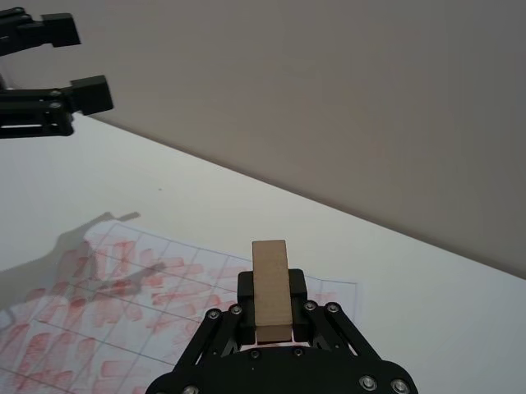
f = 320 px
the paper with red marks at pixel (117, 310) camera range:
10.9 inches
